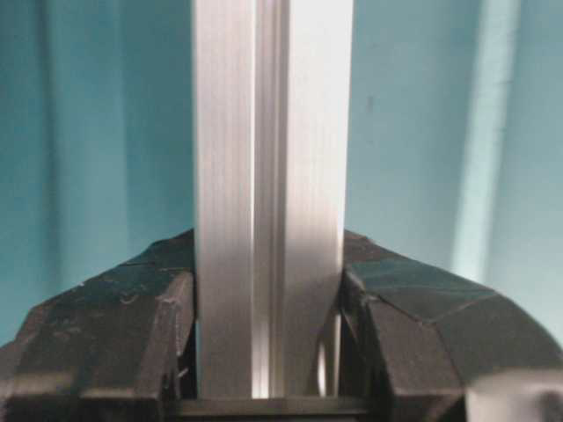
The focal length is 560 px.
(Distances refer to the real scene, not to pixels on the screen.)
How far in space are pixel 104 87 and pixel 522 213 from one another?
190mm

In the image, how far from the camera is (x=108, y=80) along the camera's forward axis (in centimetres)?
24.2

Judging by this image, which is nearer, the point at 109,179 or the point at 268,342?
the point at 268,342

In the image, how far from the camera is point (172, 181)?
25.0 cm

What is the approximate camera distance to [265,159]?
0.363 feet

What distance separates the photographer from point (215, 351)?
0.11m

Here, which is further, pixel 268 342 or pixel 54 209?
pixel 54 209

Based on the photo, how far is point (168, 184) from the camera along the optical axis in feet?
0.82

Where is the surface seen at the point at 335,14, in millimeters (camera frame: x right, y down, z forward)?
(12, -36, 104)

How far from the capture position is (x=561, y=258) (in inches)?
9.74

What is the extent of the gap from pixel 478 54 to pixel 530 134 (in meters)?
0.04

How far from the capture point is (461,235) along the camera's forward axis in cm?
24.8

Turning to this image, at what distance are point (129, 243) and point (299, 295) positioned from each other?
165 millimetres

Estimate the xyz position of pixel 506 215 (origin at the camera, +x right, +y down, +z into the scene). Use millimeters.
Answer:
(103, 4, 245)

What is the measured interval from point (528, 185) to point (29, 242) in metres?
0.23

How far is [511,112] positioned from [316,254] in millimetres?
162

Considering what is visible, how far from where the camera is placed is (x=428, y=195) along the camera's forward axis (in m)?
0.24

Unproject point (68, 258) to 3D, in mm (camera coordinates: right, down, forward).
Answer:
(-96, 24, 263)

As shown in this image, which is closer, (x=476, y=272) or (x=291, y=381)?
(x=291, y=381)

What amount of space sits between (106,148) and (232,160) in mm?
158

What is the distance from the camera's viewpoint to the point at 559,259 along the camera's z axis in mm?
248
